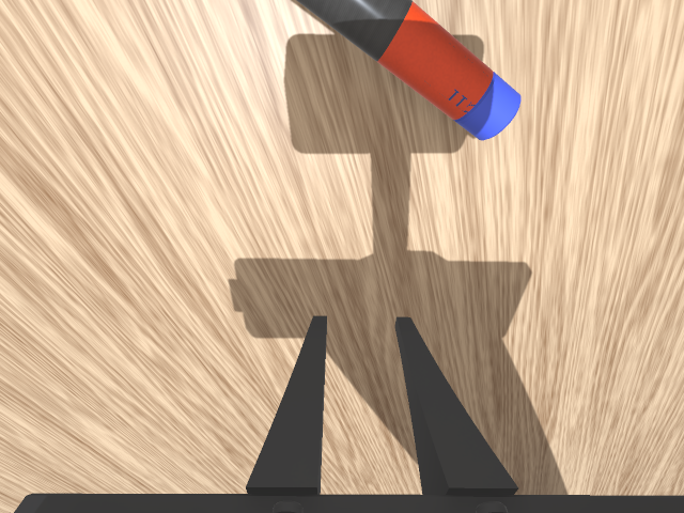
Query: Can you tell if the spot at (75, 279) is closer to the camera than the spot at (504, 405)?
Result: Yes
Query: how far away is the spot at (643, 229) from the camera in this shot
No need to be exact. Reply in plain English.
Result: Somewhere near 13 cm.
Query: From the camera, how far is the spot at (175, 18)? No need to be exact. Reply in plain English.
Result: Looks like 9 cm.
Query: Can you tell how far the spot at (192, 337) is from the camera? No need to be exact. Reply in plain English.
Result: Looks like 16 cm.
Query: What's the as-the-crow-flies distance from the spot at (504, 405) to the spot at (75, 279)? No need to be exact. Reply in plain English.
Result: It comes to 25 cm.
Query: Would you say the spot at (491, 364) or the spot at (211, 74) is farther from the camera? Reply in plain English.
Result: My answer is the spot at (491, 364).
